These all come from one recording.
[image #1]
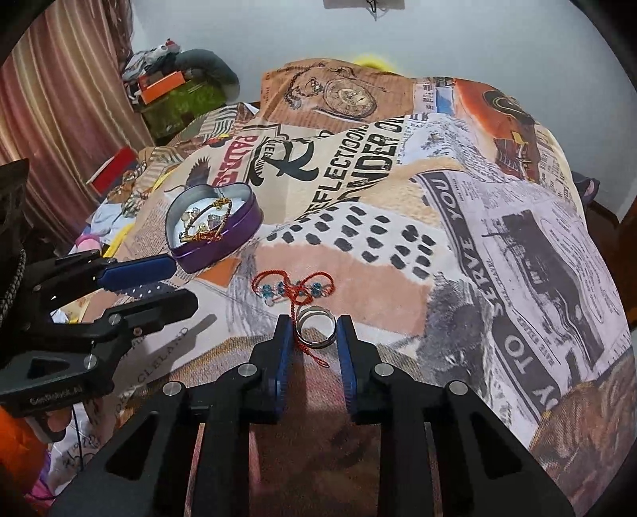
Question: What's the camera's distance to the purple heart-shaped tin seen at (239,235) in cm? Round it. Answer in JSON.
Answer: {"estimate_cm": 22}

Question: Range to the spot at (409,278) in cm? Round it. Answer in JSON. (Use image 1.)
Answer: {"estimate_cm": 14}

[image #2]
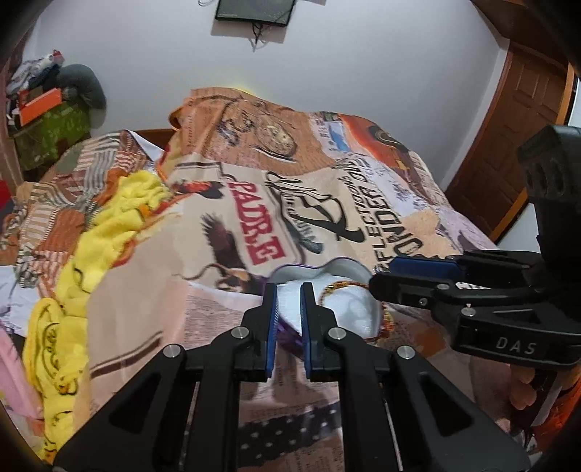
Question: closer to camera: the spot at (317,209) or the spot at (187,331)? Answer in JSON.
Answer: {"estimate": "spot at (187,331)"}

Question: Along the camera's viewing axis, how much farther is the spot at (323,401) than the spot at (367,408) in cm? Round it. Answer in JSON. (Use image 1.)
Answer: {"estimate_cm": 4}

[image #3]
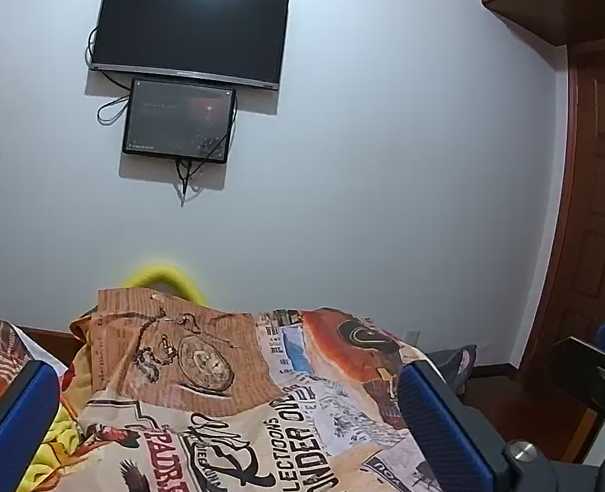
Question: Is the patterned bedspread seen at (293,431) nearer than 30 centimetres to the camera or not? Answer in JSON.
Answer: {"estimate": false}

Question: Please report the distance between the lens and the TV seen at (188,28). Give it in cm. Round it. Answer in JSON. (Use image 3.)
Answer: {"estimate_cm": 135}

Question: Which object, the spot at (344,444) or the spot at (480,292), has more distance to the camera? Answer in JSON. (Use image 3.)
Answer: {"estimate": "spot at (480,292)"}

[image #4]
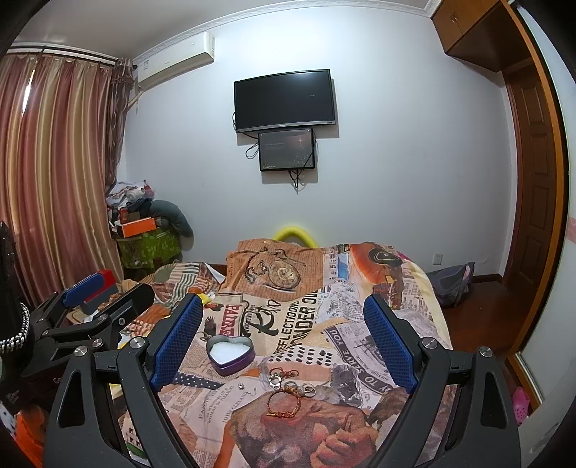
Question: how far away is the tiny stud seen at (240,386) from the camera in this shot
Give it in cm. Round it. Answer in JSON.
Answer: {"estimate_cm": 30}

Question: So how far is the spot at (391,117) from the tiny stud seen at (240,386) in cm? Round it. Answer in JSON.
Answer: {"estimate_cm": 174}

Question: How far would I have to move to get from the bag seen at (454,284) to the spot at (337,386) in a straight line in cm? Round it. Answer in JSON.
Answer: {"estimate_cm": 154}

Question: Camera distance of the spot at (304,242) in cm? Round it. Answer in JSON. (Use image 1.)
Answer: {"estimate_cm": 16}

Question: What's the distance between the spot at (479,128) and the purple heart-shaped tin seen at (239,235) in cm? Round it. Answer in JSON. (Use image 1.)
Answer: {"estimate_cm": 55}

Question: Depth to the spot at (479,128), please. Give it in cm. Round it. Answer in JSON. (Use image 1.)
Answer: {"estimate_cm": 39}

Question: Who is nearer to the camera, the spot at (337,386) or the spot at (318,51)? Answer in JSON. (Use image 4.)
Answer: {"estimate": "spot at (337,386)"}

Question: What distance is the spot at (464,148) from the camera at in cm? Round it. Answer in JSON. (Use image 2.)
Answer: {"estimate_cm": 158}

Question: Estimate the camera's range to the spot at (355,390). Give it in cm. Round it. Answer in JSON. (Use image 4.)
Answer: {"estimate_cm": 28}

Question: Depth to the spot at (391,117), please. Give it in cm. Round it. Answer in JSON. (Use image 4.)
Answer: {"estimate_cm": 130}

